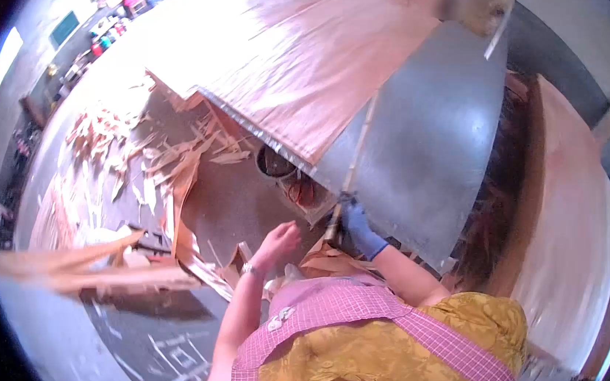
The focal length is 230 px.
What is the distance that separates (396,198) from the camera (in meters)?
0.66

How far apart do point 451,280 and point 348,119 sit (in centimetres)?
124.3

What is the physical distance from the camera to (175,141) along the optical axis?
1.63 metres

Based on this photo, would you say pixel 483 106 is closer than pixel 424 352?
No

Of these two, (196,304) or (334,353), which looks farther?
(196,304)

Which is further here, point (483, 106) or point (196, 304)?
point (196, 304)

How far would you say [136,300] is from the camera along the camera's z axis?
1.862 feet

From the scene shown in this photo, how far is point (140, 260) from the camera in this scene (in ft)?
2.65

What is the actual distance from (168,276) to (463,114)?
1.48 meters

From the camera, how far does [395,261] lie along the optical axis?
1.420 ft

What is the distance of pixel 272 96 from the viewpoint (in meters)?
0.81

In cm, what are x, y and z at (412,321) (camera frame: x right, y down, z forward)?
(12.2, 15.7, 21.0)

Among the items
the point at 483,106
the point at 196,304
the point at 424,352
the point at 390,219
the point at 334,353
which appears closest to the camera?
the point at 424,352

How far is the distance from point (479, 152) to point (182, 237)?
1.71m

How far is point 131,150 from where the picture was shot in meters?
1.53

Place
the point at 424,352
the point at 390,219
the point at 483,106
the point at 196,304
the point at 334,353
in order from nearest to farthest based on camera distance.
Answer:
the point at 424,352 < the point at 334,353 < the point at 390,219 < the point at 483,106 < the point at 196,304

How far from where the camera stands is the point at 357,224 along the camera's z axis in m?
0.48

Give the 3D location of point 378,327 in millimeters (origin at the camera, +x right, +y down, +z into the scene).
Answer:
(81, 161, 217)

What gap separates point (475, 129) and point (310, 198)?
2.436 ft

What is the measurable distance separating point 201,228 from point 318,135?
108.9 centimetres

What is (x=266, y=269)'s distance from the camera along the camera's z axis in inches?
18.96

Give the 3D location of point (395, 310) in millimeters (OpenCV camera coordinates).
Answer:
(114, 158, 246)

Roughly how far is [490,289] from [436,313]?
129.0 cm
